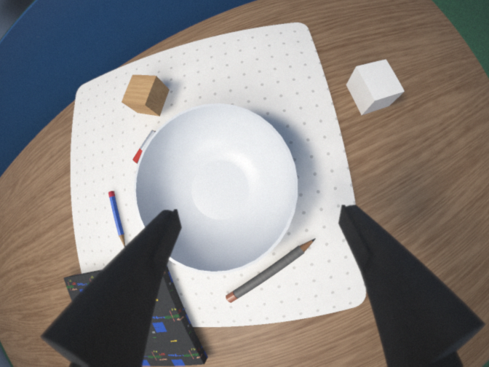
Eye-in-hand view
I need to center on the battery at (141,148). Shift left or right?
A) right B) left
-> B
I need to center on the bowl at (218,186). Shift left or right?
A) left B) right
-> A
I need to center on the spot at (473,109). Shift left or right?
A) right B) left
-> A
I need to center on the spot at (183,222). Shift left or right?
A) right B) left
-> B
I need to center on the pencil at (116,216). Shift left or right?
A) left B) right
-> A
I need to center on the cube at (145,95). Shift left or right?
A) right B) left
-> B
